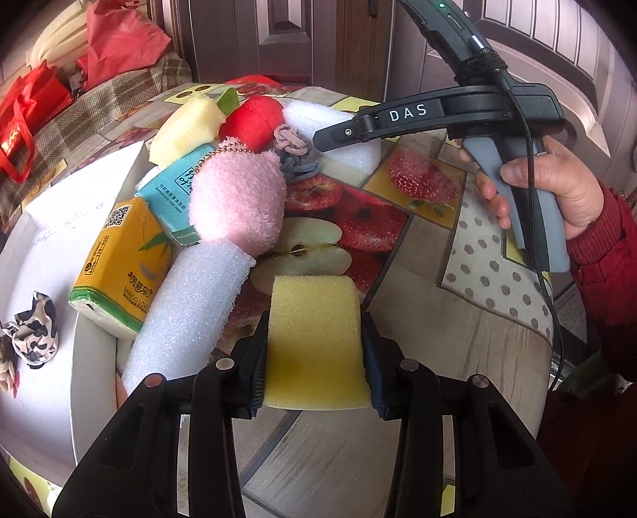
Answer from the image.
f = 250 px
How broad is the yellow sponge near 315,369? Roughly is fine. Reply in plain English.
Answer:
A grasp on the yellow sponge near 315,369 requires a jaw opening of about 4 cm.
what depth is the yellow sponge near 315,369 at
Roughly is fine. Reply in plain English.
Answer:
The yellow sponge near 315,369 is at a depth of 9 cm.
